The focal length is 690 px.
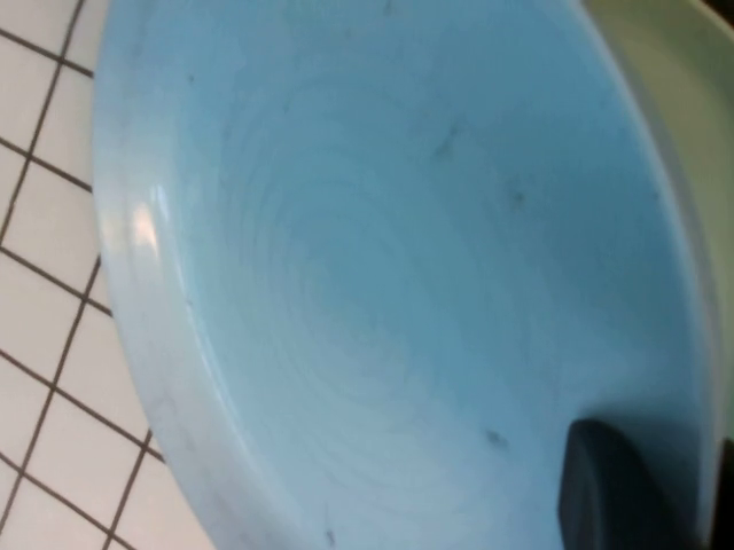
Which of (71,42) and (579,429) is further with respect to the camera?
(71,42)

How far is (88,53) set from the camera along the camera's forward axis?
1.004 ft

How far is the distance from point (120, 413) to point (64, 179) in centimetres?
11.0

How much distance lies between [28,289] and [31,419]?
2.49 inches

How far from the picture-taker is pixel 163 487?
31.0cm

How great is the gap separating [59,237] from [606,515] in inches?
11.53

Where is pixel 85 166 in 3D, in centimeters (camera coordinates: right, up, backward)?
(-12.2, 5.2, -31.2)

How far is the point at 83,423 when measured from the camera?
0.323 m

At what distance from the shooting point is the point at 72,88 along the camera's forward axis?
1.022ft

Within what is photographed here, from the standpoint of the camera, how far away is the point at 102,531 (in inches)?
12.73

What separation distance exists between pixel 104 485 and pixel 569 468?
26.5cm

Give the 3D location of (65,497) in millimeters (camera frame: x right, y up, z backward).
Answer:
(-139, -103, -332)

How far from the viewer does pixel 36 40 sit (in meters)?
0.318

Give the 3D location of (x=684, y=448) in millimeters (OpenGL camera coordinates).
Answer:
(50, -25, -106)

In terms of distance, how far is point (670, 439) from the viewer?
0.366ft

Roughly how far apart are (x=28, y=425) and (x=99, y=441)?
4.2 centimetres

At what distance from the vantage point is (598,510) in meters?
0.088

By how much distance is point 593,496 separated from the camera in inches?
3.63

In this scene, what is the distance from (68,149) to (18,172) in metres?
0.031
